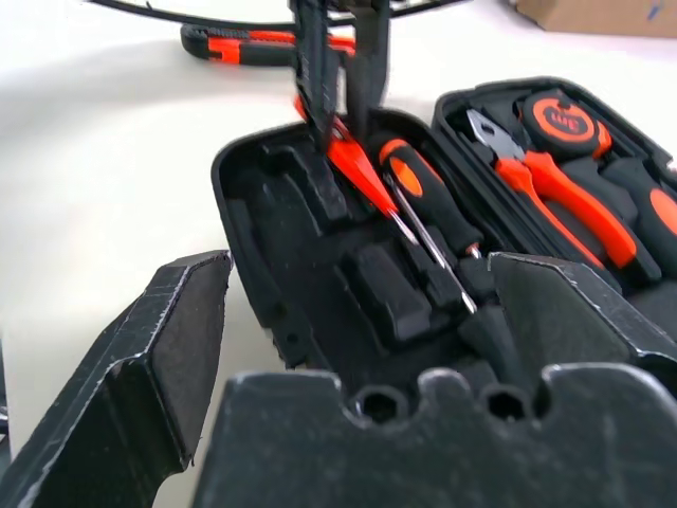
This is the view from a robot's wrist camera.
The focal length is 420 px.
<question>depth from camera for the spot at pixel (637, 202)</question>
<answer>10.0 inches</answer>
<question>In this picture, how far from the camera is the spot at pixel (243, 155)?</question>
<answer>9.4 inches</answer>
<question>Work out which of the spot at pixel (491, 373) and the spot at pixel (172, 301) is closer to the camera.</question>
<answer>the spot at pixel (172, 301)</answer>
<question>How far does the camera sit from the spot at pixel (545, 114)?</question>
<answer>11.5 inches</answer>
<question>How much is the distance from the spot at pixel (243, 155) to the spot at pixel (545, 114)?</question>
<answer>8.3 inches</answer>
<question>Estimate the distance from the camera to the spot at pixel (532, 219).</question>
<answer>9.1 inches</answer>
